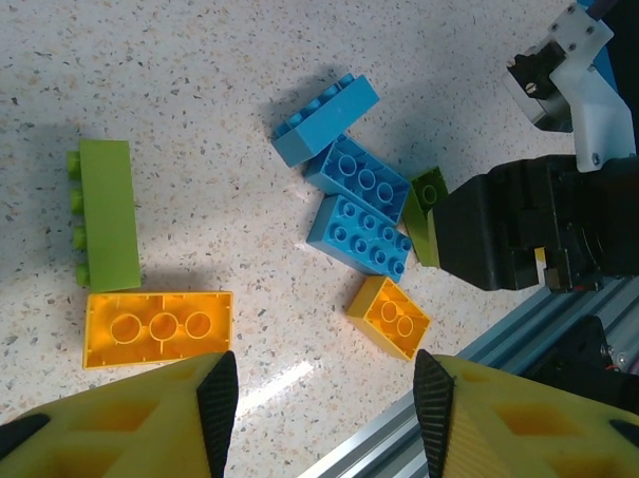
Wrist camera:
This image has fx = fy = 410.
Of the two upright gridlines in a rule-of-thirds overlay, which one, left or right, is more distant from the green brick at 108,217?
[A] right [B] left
[A] right
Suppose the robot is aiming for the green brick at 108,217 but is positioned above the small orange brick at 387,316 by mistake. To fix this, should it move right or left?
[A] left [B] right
[A] left
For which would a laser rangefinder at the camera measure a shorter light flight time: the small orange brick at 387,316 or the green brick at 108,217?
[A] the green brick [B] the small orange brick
[A] the green brick
